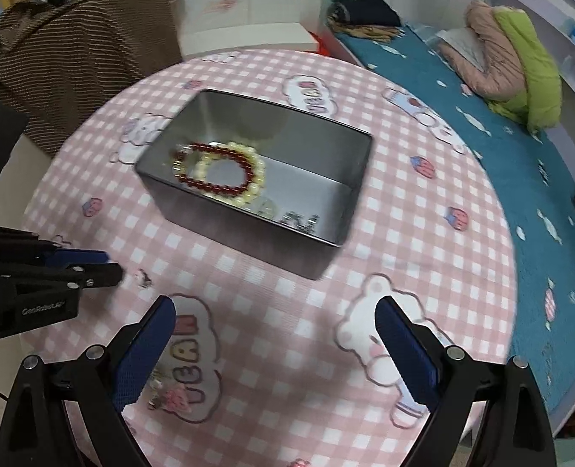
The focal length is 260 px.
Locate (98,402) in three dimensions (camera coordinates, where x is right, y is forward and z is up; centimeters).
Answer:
(-4.8, 4.4, -4.5)

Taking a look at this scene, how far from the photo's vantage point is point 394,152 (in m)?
0.255

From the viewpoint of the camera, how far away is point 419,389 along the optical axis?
0.226 feet

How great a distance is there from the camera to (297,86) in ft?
0.963

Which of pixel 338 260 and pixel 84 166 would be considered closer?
pixel 338 260

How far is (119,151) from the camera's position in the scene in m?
0.236

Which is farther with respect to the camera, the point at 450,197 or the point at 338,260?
the point at 450,197

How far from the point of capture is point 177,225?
20.5cm

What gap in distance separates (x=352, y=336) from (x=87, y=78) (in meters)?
0.759

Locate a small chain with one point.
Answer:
(301, 220)

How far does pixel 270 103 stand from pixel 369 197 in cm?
11.8

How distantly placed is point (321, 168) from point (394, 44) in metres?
1.237

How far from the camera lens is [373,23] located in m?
0.878

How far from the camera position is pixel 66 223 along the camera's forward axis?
0.642ft

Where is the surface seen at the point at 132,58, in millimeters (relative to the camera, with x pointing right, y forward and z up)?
(-373, 451, 428)

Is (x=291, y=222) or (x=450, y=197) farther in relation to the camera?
(x=450, y=197)

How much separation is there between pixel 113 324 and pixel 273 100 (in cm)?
28.1

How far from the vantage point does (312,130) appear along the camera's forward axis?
0.188 meters
